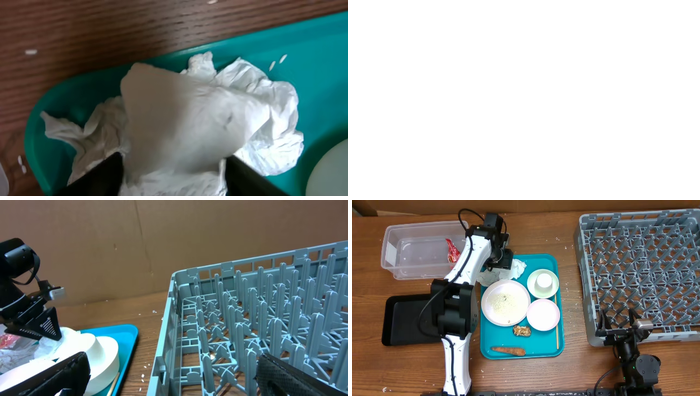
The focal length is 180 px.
> How far into the scene is the spot at pixel (229, 369), counting from the camera in cm?
27.0 cm.
> How far into the scene is the spot at pixel (296, 341), counting from the camera in cm?
30.3 cm.
> How far into the scene is the spot at pixel (8, 287), counting from the camera in cm?
32.9 cm.
> How far into the scene is the spot at pixel (261, 375), counting from the camera in cm?
9.0 cm.
> How far into the scene is the spot at pixel (259, 230), counting from the camera in cm?
53.0 cm.
> How far into the scene is the spot at pixel (118, 308), counting from the camera in cm?
61.2 cm.
